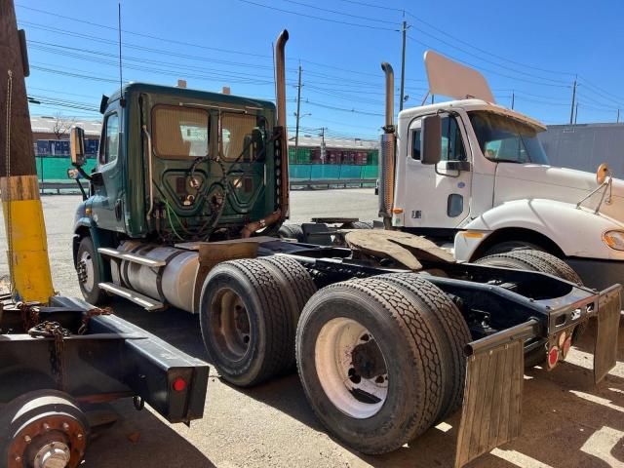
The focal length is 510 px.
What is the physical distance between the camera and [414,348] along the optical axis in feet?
8.95

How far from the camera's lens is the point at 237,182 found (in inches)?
243

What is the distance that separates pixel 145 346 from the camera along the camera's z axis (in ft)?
9.75

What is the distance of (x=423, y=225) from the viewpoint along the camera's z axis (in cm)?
670

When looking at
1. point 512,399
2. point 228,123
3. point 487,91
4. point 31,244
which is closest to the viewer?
point 512,399

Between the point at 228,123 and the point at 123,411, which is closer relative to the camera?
the point at 123,411

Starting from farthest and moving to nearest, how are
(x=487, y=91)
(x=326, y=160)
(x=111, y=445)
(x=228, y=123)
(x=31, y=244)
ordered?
(x=326, y=160) > (x=487, y=91) > (x=228, y=123) > (x=31, y=244) > (x=111, y=445)

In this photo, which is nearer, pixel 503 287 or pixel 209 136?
pixel 503 287

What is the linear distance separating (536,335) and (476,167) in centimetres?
354

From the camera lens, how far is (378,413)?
9.52 ft

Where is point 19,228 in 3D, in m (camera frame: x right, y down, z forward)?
(-2.86, -0.05, 4.98)

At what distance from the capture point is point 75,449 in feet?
8.16

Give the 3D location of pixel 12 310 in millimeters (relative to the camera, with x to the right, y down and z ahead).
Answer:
(-2091, 534, 3547)

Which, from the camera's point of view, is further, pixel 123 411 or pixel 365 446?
pixel 123 411

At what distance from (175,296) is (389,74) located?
175 inches

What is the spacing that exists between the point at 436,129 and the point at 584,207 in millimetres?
1742

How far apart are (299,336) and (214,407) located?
3.05 feet

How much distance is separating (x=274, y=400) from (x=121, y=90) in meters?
3.68

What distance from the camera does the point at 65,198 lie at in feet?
81.0

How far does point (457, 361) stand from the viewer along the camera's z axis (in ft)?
9.24

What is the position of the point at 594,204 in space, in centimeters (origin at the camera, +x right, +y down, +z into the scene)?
(293, -31, 529)

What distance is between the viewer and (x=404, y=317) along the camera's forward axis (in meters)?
2.82

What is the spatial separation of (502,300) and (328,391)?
1235 millimetres
